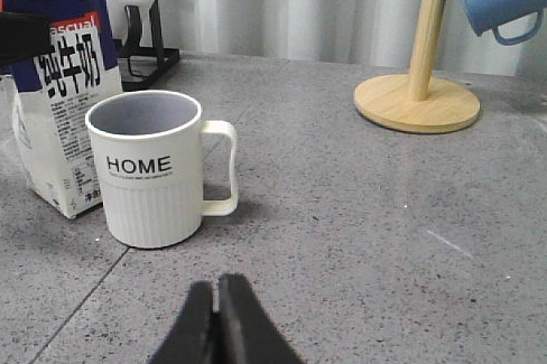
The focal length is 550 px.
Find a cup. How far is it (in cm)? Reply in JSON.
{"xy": [147, 180], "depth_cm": 37.8}
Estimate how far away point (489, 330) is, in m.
0.335
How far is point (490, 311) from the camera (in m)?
0.348
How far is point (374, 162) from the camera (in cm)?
51.0
